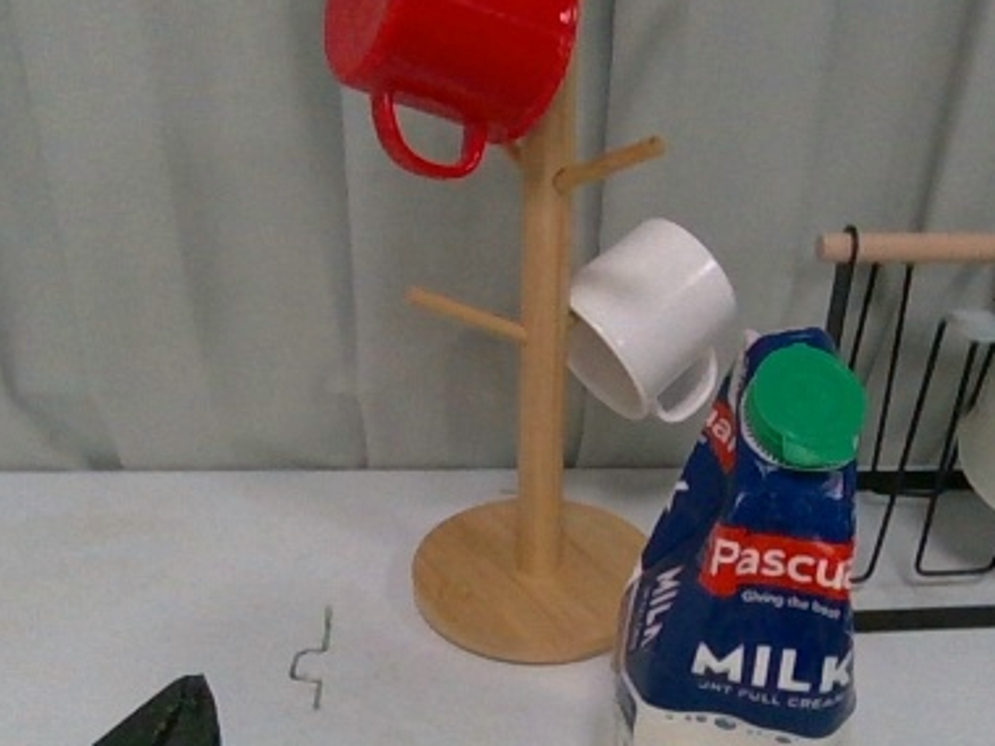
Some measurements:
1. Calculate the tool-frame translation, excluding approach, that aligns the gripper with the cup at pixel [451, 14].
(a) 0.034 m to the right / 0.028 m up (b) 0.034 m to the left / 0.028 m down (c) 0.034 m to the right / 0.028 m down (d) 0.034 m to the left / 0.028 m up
(d)
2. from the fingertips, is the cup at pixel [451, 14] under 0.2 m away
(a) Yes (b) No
(b)
